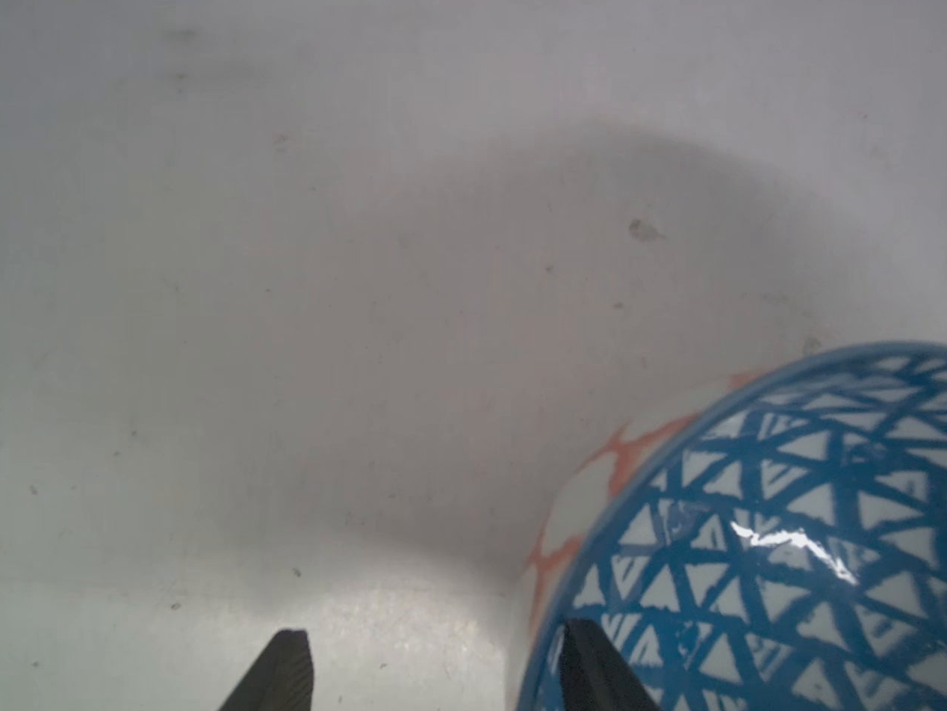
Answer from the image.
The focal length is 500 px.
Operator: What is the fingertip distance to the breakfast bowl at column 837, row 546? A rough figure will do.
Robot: About 4 inches from the breakfast bowl at column 837, row 546.
